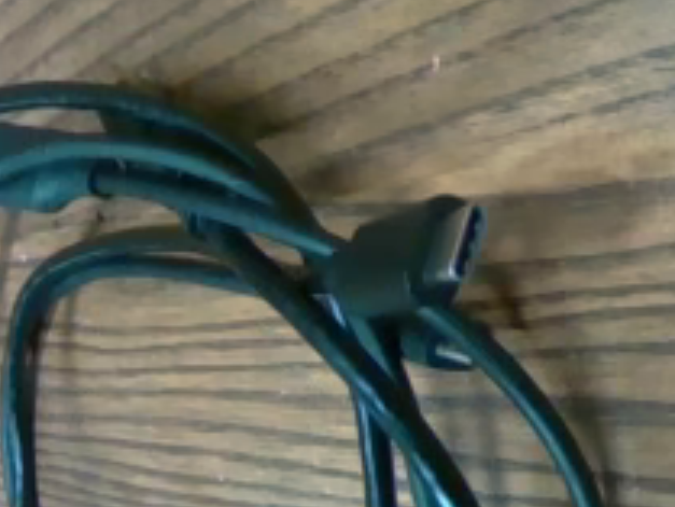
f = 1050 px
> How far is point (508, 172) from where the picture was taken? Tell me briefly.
Approximately 149 mm.
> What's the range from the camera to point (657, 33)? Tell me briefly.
The depth is 126 mm.
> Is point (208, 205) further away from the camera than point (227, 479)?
no
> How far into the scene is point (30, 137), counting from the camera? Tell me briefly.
Around 197 mm.
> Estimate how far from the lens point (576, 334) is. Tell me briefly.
It's about 146 mm away.
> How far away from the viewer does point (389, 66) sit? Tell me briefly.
Point (389, 66) sits about 161 mm away.
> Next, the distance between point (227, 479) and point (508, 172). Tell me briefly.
Best guess: 99 mm.
